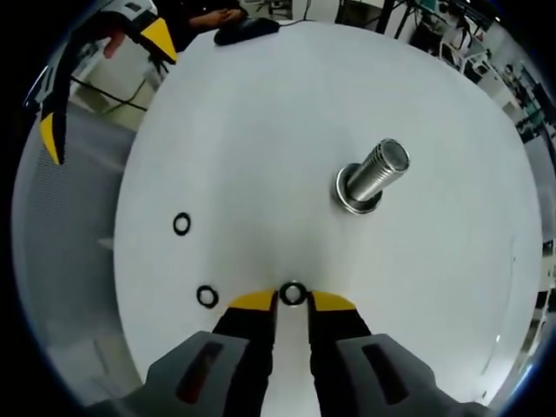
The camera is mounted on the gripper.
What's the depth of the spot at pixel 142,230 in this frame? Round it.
0.13 m
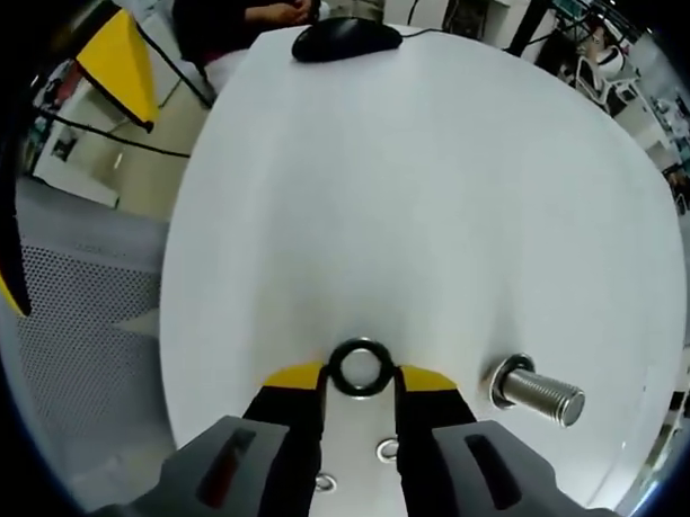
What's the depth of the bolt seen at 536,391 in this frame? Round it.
0.07 m
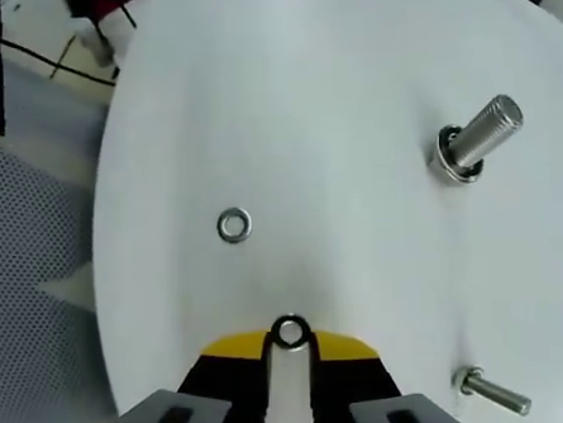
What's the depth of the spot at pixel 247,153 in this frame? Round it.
0.15 m
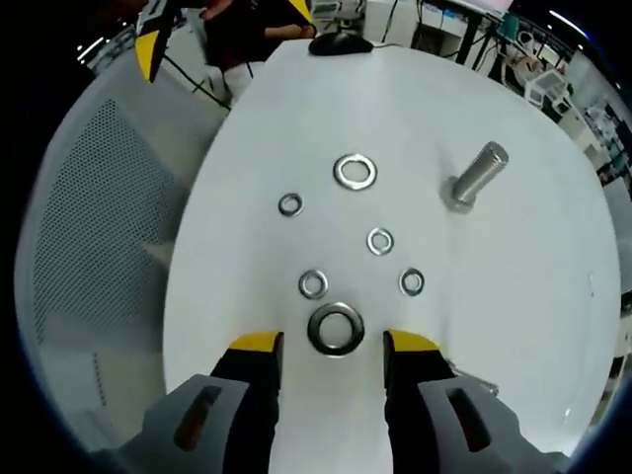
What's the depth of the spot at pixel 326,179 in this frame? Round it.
0.16 m
